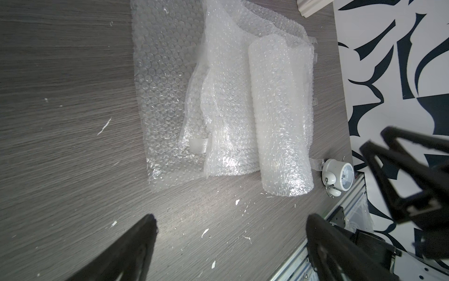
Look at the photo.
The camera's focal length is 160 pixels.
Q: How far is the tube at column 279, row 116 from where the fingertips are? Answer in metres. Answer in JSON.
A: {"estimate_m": 0.209}
